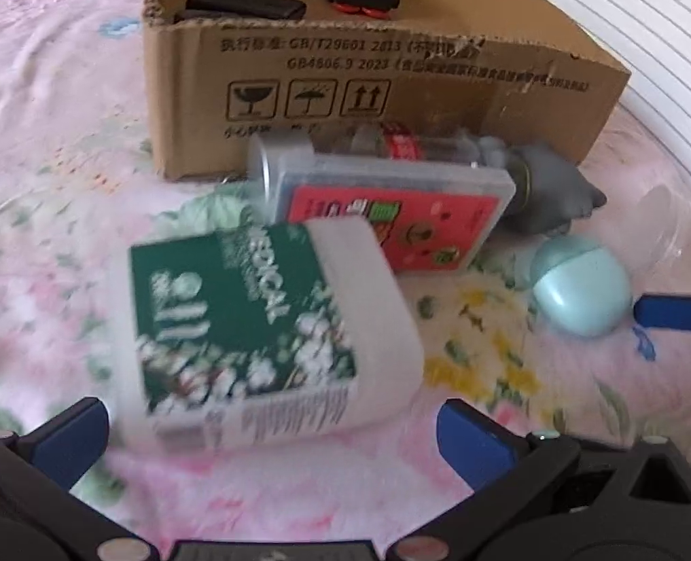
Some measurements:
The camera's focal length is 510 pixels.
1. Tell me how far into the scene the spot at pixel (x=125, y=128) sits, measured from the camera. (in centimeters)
That's 22.6 cm.
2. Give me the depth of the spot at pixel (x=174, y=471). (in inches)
5.5 in or so.
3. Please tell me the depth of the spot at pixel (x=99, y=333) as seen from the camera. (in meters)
The spot at pixel (x=99, y=333) sits about 0.161 m away.
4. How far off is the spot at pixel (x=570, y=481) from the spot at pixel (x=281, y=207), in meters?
roughly 0.118 m
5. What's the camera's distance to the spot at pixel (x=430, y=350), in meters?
Approximately 0.190 m.
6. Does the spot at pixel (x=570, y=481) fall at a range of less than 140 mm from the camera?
Yes
